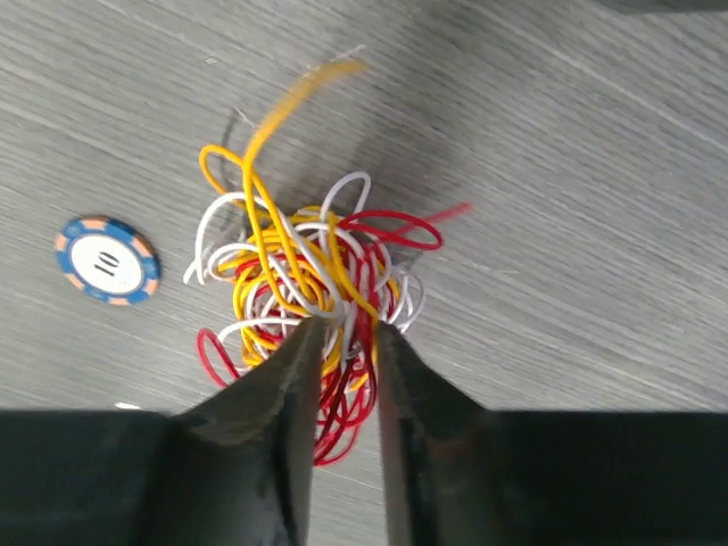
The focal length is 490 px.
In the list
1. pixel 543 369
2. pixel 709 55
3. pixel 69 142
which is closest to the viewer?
pixel 709 55

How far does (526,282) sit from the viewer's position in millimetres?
186

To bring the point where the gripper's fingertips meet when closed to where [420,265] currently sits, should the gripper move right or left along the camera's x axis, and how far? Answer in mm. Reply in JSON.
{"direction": "right", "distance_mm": 26}

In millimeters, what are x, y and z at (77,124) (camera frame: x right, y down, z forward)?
(-95, -49, 161)

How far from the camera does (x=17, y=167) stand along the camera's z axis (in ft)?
0.56

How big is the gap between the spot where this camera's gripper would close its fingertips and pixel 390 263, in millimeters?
40

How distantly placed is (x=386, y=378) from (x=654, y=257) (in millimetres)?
129

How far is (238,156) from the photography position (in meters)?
0.16

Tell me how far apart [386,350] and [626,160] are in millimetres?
104

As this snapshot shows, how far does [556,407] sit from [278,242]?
150mm

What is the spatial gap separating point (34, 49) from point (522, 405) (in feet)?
0.76

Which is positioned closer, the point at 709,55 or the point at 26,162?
the point at 709,55

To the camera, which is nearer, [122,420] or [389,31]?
[122,420]

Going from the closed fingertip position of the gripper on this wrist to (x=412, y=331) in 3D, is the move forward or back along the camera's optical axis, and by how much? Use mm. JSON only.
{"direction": "forward", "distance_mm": 55}

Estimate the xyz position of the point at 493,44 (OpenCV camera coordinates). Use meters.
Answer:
(0.036, -0.065, 0.139)

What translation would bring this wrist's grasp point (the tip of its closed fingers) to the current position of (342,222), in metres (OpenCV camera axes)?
(-0.002, -0.035, 0.020)

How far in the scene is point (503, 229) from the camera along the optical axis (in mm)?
173

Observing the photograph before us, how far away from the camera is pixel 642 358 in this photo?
8.06 inches

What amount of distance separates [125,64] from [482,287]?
14.3cm

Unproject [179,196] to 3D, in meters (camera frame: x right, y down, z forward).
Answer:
(-0.066, -0.027, 0.174)

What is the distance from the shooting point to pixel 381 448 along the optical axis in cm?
7.4

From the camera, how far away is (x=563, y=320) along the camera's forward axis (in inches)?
7.71

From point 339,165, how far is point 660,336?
14.5 centimetres

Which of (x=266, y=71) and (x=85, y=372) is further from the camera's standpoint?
(x=85, y=372)

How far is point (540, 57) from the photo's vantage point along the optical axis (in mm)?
140

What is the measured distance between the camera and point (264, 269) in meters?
0.16

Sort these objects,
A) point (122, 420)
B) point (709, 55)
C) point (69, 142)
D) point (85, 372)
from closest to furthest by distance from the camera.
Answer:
1. point (122, 420)
2. point (709, 55)
3. point (69, 142)
4. point (85, 372)
